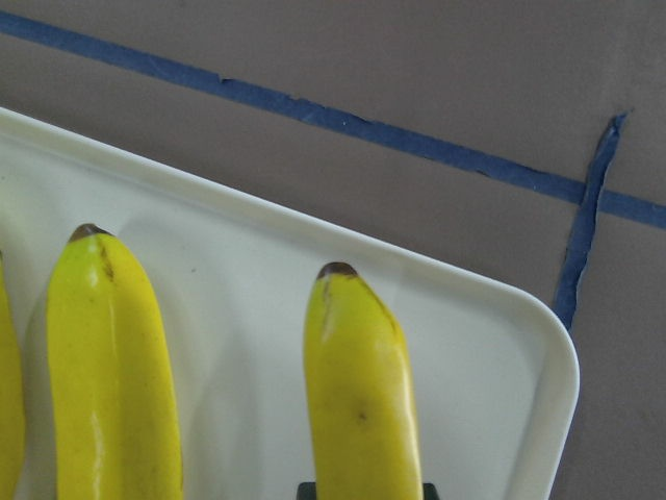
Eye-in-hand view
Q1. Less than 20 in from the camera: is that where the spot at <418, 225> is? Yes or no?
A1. yes

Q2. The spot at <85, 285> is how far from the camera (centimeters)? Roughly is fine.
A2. Depth: 17 cm.

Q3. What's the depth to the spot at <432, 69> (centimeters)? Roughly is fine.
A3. Somewhere near 21 cm.

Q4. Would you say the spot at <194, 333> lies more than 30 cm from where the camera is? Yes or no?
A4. no

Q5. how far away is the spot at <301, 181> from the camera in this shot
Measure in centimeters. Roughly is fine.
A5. I'd say 20 cm.

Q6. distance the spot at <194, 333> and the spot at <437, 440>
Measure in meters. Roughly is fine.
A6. Just about 0.10 m.

